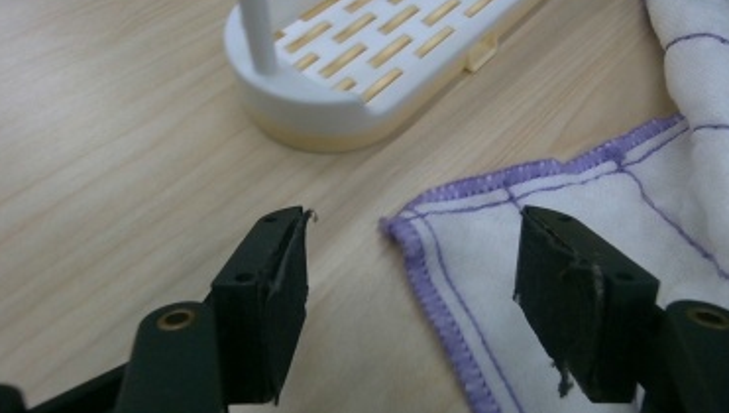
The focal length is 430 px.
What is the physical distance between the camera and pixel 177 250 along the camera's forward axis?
12.9 centimetres

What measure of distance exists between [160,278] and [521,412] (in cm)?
10.7

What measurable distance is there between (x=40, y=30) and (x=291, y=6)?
0.103 meters

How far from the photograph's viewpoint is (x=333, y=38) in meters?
0.157

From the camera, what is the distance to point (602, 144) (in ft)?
0.491

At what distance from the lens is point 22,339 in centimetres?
11.6

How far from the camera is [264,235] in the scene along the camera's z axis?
0.086 m

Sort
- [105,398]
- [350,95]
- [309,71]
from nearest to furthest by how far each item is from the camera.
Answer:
[105,398] < [350,95] < [309,71]

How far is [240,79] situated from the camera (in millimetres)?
133

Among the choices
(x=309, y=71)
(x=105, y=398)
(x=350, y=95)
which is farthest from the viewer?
(x=309, y=71)

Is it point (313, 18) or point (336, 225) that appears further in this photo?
point (313, 18)

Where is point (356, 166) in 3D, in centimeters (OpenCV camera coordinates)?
(-0.2, -1.4, 14.5)

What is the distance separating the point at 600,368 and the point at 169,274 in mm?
112

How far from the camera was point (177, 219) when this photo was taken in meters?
0.134

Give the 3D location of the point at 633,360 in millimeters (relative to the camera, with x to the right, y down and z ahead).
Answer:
(44, 25, 68)

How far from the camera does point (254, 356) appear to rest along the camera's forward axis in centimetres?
7.1

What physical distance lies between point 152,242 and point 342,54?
90 millimetres

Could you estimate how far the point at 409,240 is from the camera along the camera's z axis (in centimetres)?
12.5

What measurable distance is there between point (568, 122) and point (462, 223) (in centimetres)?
6.4

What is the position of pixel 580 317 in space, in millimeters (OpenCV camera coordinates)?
(38, 19, 72)

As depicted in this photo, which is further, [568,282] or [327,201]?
[327,201]

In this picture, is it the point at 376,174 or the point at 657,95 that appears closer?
the point at 376,174
